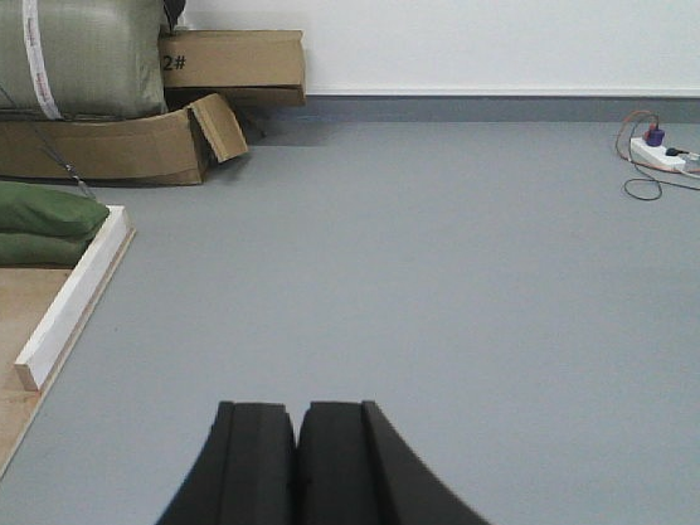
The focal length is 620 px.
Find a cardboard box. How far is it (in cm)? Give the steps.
Location: (256, 68)
Opposite edges: (232, 30), (232, 102)
Size in the image = 102 - 30 = 72 px
Physical size: about 26.1 cm
Depth = focal length * physical size / size in the image = 620 * 26.1 / 72 = 224.8 cm
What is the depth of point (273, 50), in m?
2.160
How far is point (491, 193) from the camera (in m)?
2.047
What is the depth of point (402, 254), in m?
1.776
